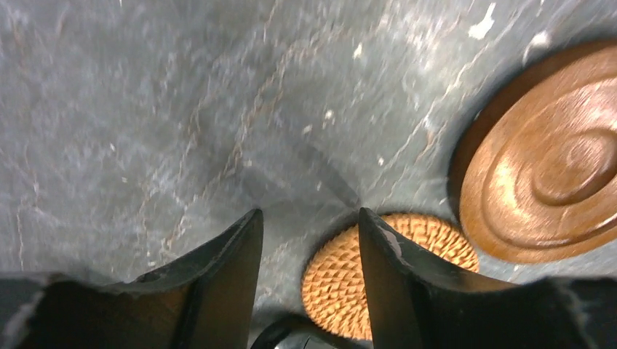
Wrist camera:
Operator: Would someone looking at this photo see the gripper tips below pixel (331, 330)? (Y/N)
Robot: N
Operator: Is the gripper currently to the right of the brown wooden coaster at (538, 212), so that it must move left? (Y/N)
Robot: N
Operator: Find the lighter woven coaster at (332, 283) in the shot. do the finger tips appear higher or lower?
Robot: higher
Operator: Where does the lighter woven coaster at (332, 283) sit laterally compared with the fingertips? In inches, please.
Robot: right: 0.5
